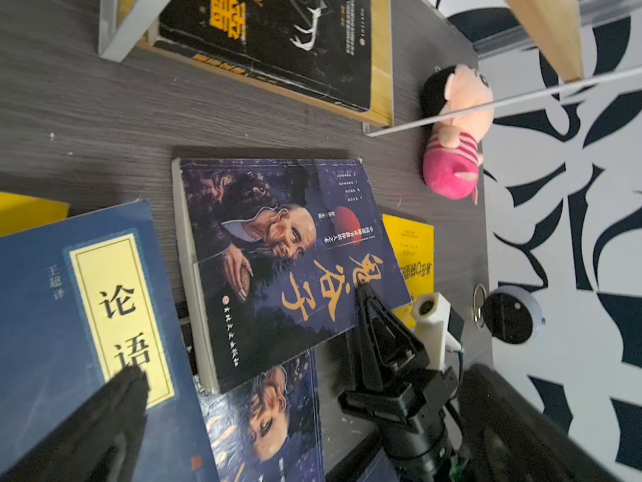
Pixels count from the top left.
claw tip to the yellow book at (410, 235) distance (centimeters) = 38.5
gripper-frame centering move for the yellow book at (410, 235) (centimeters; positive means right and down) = 14.7, 16.3
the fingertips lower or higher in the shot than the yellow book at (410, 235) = lower
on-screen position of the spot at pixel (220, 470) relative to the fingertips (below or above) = below
